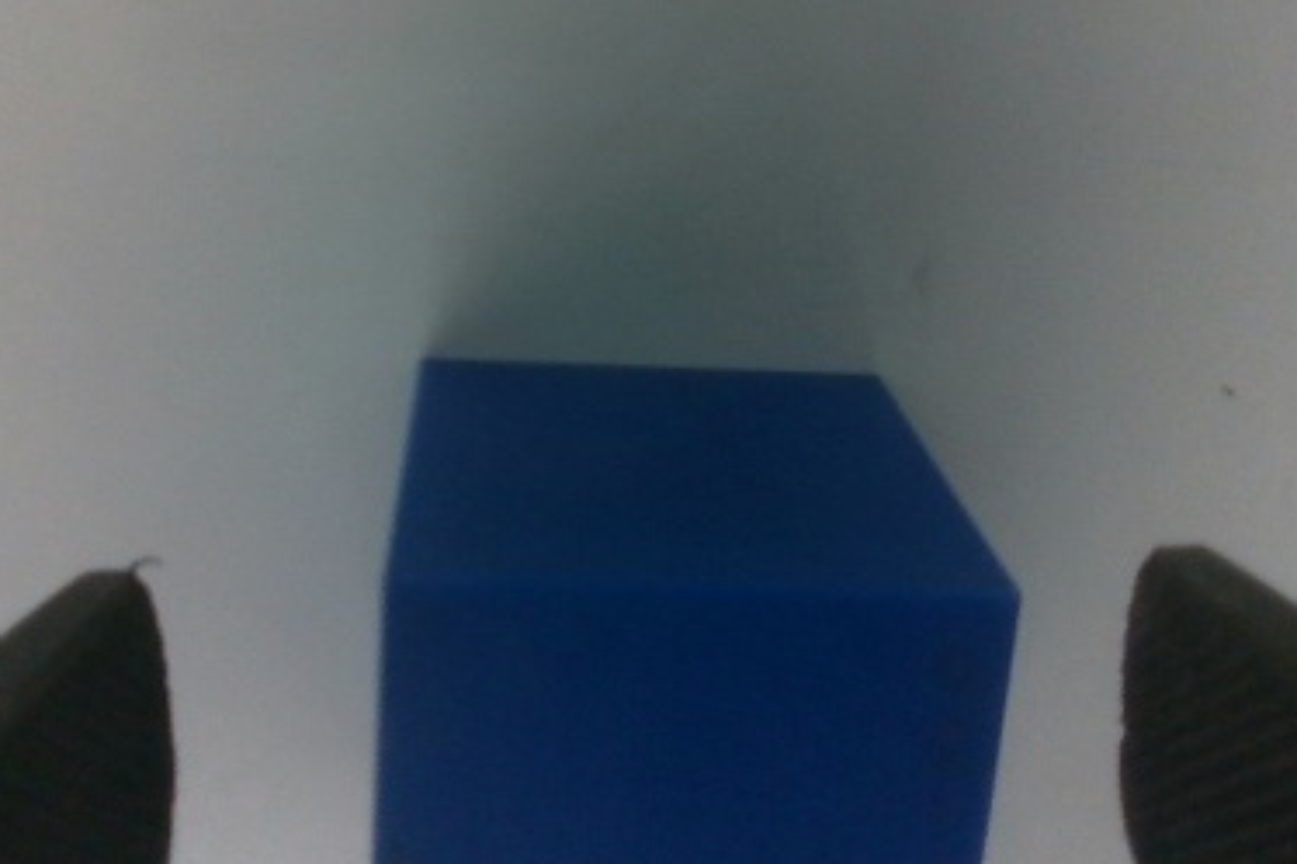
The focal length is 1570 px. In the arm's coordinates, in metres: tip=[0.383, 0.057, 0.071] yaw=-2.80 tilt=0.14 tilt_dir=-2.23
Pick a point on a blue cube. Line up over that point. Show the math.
Blue cube: pixel (702, 605)
Spot straight below the gripper: (620, 618)
Gap right in the image ≈ 0.007 m
Gap up in the image ≈ 0.001 m
Image right, in the arm's axes = (cos(yaw), sin(yaw)) = (cos(-2.80), sin(-2.80)) = (-0.942, -0.335)
Image up, in the arm's axes = (-sin(yaw), cos(yaw)) = (0.335, -0.942)
Move = gap right · image right + gap up · image up = 0.007 · (-0.942, -0.335) + 0.001 · (0.335, -0.942) = (-0.006, -0.003) m
New position = tip + move = (0.383, 0.057) + (-0.006, -0.003) = (0.377, 0.054) m
Distance to move = √((-0.006)² + (-0.003)²) = 0.007 m
Lined up to begin with (within 0.02 m)? 0.007 < 0.02, so yes
